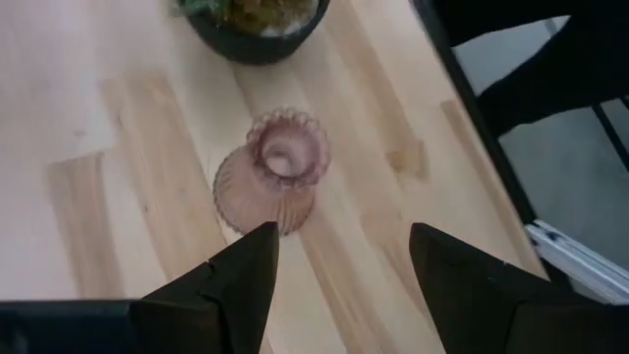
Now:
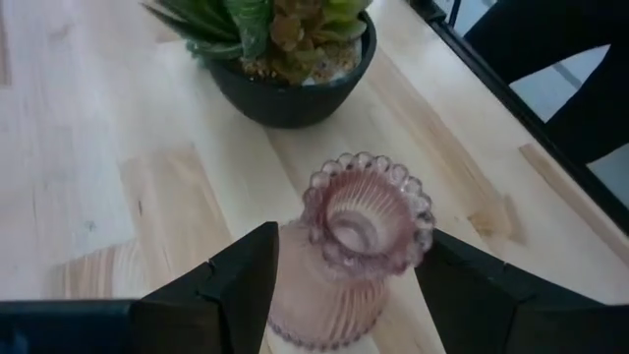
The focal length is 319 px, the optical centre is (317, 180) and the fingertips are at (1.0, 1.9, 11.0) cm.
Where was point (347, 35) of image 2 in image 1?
out of view
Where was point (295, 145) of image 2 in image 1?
[254, 79]
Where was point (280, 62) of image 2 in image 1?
[243, 14]
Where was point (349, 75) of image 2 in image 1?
[302, 27]
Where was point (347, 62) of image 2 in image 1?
[302, 14]
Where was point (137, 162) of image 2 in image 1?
[114, 82]
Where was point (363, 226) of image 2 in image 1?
[290, 156]
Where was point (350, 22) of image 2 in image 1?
out of view
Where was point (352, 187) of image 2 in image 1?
[283, 131]
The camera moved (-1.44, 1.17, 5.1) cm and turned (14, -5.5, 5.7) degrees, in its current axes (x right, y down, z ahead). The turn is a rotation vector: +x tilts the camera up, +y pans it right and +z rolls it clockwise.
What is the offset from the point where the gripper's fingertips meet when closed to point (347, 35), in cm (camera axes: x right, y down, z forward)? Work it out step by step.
Same point in image 1: out of view, so can't triangulate
Depth ~ 17.5 cm
Right of the camera = (x - centre x) * depth / focal length = (347 - 317) * 17.5 / 319 = 1.6 cm
Down from the camera = (y - centre y) * depth / focal length = (35 - 180) * 17.5 / 319 = -8.0 cm
Offset = (right, down, depth) - fingertips = (1.6, -8.0, 17.5) - (1.0, 1.9, 11.0) = (0.6, -9.9, 6.5) cm
Between the fingers? no
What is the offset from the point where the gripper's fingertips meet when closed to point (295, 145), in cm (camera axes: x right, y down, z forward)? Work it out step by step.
Same point in image 1: (254, 79)
Lens distortion: small
Without the rotation = (254, 79) rotated by (-14, 5.5, -5.7) degrees = (282, 166)
Disparity in y = 166 - 145 = 21 px
Pixels from centre = 166 - 180 = -14 px
Depth = (focal length * move down - pixels from centre * move ahead) / disparity = (319 * 1.17 - (-14) * 5.1) / 21 = (373.23 - (-71.4)) / 21 = 444.63 / 21 = 21.2 cm
Right of the camera = (x - centre x) * depth / focal length = (295 - 317) * 21.2 / 319 = -1.5 cm
Down from the camera = (y - centre y) * depth / focal length = (145 - 180) * 21.2 / 319 = -2.3 cm
Offset = (right, down, depth) - fingertips = (-1.5, -2.3, 21.2) - (1.0, 1.9, 11.0) = (-2.5, -4.2, 10.2) cm
Between the fingers? no
